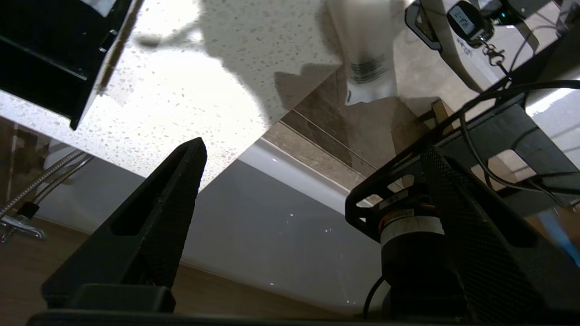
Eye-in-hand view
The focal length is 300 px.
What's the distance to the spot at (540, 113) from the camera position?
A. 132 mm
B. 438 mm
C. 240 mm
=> C.
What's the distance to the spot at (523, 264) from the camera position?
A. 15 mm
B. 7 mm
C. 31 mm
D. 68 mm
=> D.
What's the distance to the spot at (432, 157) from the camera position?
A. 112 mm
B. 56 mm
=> A.
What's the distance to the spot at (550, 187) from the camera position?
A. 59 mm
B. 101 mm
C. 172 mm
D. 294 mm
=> D.
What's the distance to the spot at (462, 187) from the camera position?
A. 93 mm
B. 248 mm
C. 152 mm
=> A.
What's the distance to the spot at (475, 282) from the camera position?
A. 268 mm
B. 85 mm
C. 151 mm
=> B.
